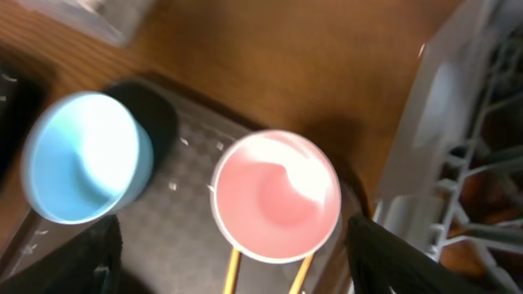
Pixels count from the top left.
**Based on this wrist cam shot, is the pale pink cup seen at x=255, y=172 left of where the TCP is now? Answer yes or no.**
no

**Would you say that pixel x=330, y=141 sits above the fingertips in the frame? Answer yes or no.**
yes

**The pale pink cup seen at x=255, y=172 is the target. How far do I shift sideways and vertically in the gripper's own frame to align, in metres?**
right: 0.013 metres, down: 0.038 metres

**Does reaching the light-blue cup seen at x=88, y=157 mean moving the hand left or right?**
left

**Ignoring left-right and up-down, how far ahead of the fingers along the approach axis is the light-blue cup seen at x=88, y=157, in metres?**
0.196 metres

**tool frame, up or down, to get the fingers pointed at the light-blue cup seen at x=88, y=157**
down

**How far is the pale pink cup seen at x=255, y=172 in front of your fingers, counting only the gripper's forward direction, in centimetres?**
10.1 centimetres

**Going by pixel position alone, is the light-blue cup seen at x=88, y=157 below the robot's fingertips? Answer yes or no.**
no

